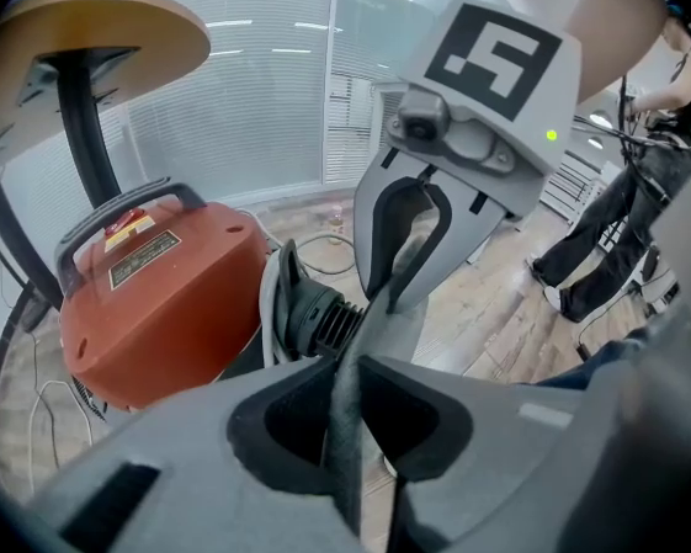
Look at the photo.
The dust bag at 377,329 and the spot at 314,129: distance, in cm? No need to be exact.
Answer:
123 cm
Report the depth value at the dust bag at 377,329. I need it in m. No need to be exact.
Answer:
0.13 m
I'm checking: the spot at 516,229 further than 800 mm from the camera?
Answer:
yes
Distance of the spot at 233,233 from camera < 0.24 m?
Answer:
yes
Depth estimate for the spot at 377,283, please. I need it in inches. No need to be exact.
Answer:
5 in
